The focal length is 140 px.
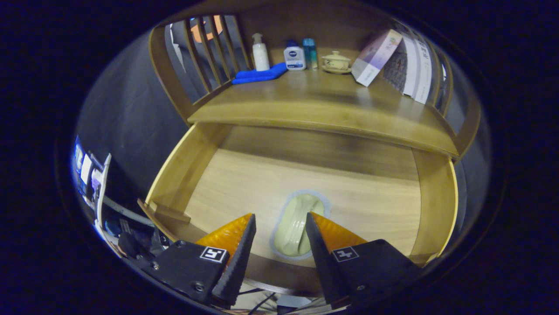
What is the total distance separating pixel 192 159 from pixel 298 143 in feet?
0.81

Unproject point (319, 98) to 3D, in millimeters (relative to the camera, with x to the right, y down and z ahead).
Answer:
(59, -116, 207)

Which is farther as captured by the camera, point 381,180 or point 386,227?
point 381,180

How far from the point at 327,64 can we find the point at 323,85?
13.2 centimetres

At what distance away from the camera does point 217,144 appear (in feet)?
1.12

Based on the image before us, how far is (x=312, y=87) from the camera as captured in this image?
0.24 m

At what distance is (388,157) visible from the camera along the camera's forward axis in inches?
9.87

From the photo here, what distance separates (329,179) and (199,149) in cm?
28.9

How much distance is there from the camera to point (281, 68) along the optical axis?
13.20 inches

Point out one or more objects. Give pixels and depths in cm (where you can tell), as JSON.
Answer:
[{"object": "drawer", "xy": [192, 170], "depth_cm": 27.3}, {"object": "wooden tabletop", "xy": [323, 105], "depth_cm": 19.1}, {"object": "slatted wooden rail", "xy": [205, 48]}, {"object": "slim teal bottle", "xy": [310, 53]}, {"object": "box", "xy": [376, 57]}, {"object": "small lidded ceramic pot", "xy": [336, 61], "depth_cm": 26.0}]

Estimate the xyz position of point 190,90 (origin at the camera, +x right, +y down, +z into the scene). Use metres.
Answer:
(-0.648, -0.547, 0.694)

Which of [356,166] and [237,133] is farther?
[237,133]

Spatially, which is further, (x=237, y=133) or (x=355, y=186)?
(x=237, y=133)

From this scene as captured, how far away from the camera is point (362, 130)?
0.483ft

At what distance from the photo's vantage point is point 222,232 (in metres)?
0.09

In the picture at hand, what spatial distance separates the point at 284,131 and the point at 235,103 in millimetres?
149

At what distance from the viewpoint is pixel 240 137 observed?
14.16 inches

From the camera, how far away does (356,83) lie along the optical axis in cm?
24.9
